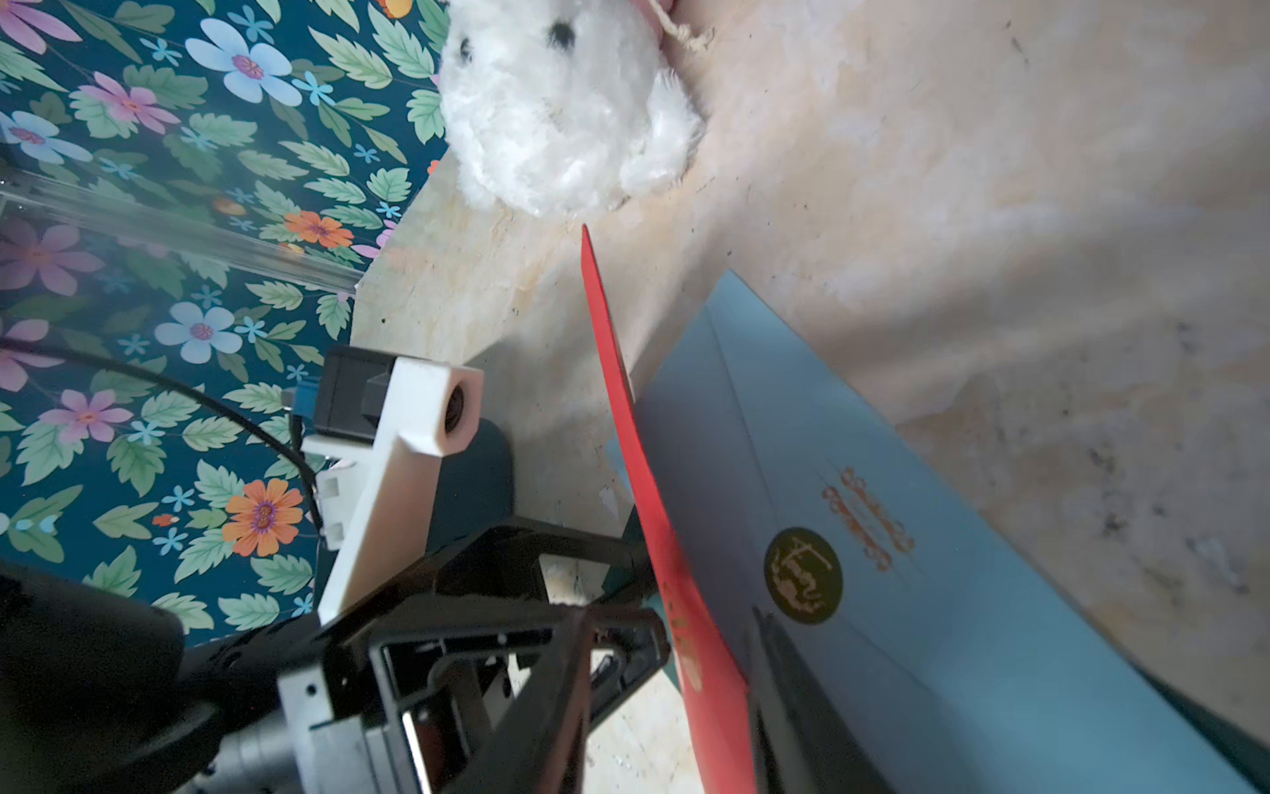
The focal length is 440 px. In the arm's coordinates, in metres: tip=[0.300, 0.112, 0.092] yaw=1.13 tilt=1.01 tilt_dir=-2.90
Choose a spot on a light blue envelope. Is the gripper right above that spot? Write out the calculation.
Light blue envelope: pixel (893, 550)
Spot straight below the gripper: (827, 595)
Gap right in the image ≈ 0.023 m
Gap up in the image ≈ 0.015 m
Image right, in the arm's axes = (cos(yaw), sin(yaw)) = (cos(1.13), sin(1.13)) = (0.427, 0.904)
Image up, in the arm's axes = (-sin(yaw), cos(yaw)) = (-0.904, 0.427)
Move = gap right · image right + gap up · image up = 0.023 · (0.427, 0.904) + 0.015 · (-0.904, 0.427) = (-0.004, 0.027) m
Target = tip + move = (0.300, 0.112) + (-0.004, 0.027) = (0.296, 0.139) m
Distance to move = √((-0.004)² + 0.027²) = 0.027 m
Lined up (within 0.02 m)? 0.027 ≥ 0.02, so no
